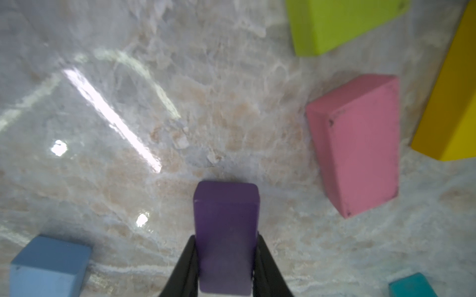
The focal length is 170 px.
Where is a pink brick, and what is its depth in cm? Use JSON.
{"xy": [352, 116], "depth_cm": 6.5}
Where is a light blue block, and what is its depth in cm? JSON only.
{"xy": [48, 266], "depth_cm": 8.3}
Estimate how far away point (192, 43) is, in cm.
6.2
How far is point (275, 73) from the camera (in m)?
0.069
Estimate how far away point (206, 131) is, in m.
0.077
